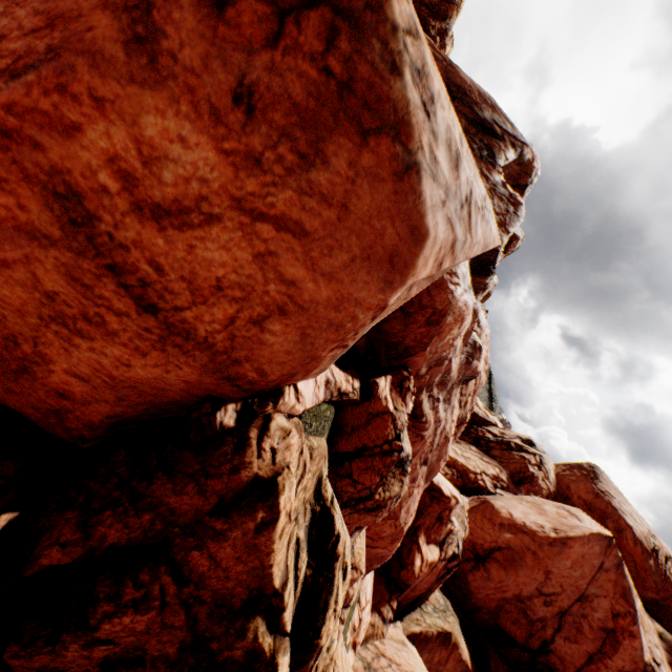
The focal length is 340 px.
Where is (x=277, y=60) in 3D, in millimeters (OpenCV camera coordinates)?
(-291, -1377, 1679)

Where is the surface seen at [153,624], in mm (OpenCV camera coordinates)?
(-1242, 1965, 2291)

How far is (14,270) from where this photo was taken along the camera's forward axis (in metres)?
2.05

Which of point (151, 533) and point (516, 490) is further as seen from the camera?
point (516, 490)

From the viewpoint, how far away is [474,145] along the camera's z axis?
22.4ft

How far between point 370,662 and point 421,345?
581 inches

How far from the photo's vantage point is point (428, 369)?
5.90 meters

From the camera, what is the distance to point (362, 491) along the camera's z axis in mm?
4797

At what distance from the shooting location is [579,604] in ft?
80.5

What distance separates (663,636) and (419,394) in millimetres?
43155

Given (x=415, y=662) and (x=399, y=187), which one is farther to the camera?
(x=415, y=662)

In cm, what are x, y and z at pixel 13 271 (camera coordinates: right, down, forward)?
(-198, -40, 206)

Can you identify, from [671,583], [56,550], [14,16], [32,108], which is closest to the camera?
[32,108]

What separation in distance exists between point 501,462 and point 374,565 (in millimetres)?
34617

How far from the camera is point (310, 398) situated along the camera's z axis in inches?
143

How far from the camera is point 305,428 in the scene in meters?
3.98

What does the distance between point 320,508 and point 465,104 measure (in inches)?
327

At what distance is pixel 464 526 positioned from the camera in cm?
1969

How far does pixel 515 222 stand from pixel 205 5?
21.5 feet

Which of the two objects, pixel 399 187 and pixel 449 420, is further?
pixel 449 420

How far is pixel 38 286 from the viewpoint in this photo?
6.86ft

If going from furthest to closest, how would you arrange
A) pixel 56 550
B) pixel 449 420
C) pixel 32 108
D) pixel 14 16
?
1. pixel 449 420
2. pixel 56 550
3. pixel 14 16
4. pixel 32 108

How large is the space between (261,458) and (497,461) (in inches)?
1622
